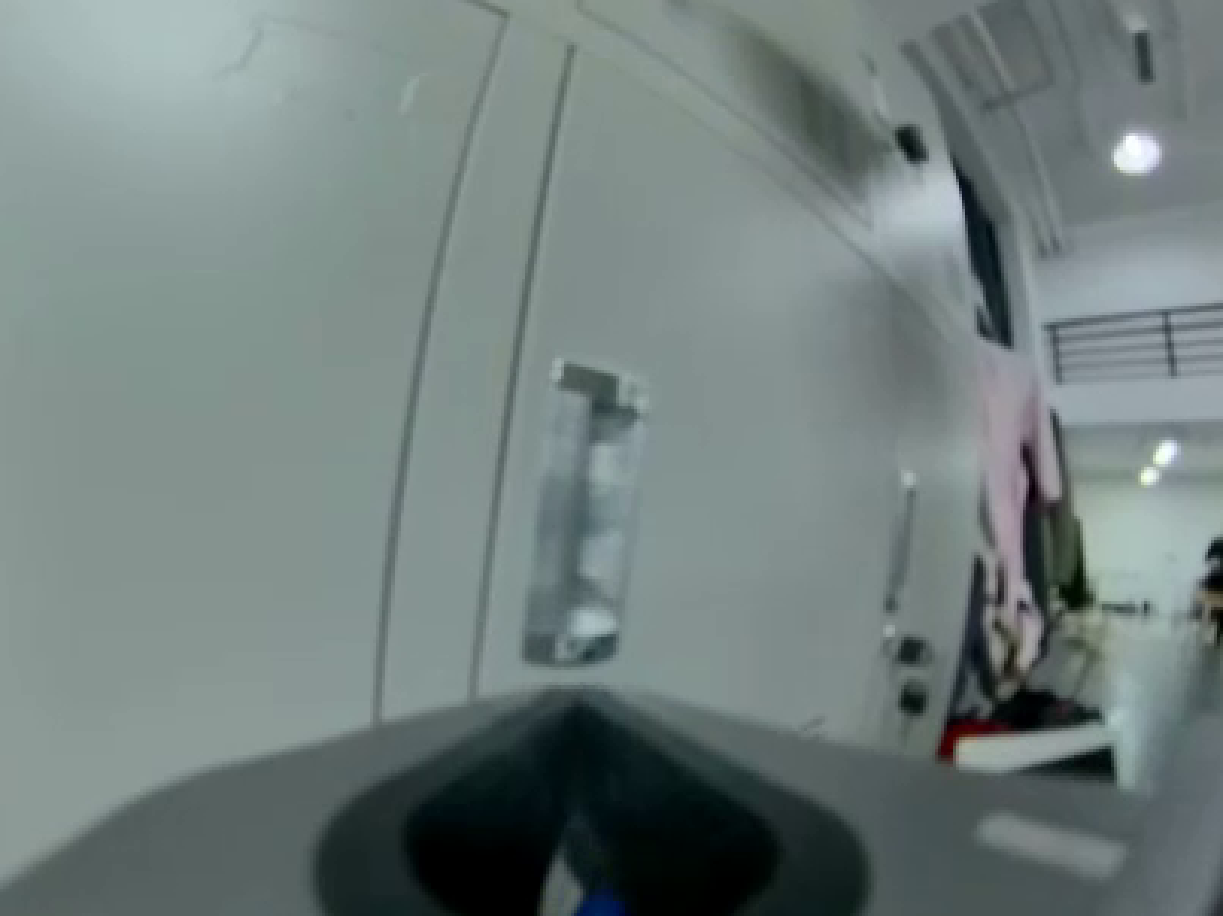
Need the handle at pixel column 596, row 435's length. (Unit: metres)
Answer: Somewhere around 0.108 metres.
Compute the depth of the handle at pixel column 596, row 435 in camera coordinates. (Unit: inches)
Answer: It's about 6.5 inches away.
